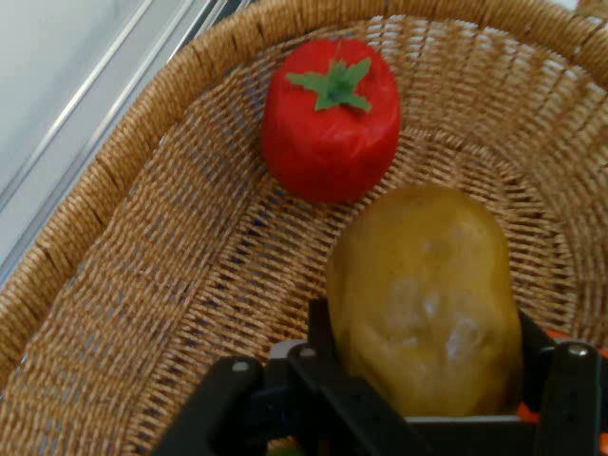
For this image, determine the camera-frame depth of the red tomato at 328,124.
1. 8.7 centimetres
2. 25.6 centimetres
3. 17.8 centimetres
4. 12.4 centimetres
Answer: 2
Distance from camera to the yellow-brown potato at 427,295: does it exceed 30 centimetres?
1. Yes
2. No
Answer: 2
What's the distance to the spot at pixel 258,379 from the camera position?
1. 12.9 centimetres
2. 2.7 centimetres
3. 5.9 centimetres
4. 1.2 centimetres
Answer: 1
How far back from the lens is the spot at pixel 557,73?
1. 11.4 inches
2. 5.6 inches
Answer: 1
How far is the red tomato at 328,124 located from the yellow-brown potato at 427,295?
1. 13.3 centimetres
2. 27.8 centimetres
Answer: 1
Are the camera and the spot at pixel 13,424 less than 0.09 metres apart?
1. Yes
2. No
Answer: 2
